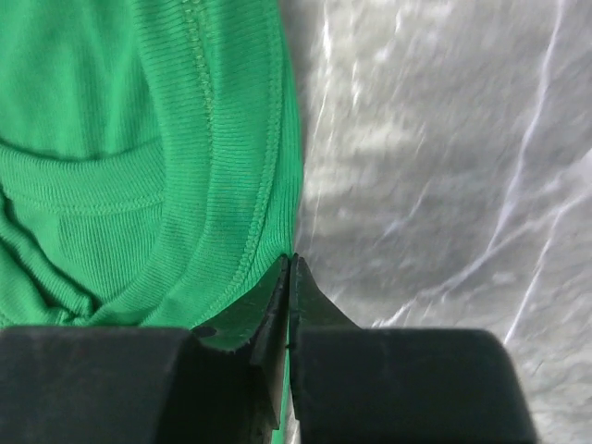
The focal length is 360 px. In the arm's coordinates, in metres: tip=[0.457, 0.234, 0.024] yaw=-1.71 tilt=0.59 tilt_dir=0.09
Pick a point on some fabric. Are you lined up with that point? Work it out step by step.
Fabric: pixel (151, 161)
Going straight down, the gripper lands at: (293, 258)
Gap right in the image ~ -0.059 m
Gap up in the image ~ 0.040 m
Image right, in the arm's axes = (cos(yaw), sin(yaw)) = (cos(-1.71), sin(-1.71)) = (-0.139, -0.990)
Image up, in the arm's axes = (-sin(yaw), cos(yaw)) = (0.990, -0.139)
Move = gap right * image right + gap up * image up = -0.059 * (-0.139, -0.990) + 0.040 * (0.990, -0.139) = (0.048, 0.053) m
Goal = tip + move = (0.457, 0.234) + (0.048, 0.053) = (0.505, 0.287) m
Distance to move = sqrt(0.048**2 + 0.053**2) = 0.072 m
Lined up (within 0.02 m)? 0.072 >= 0.02, so no
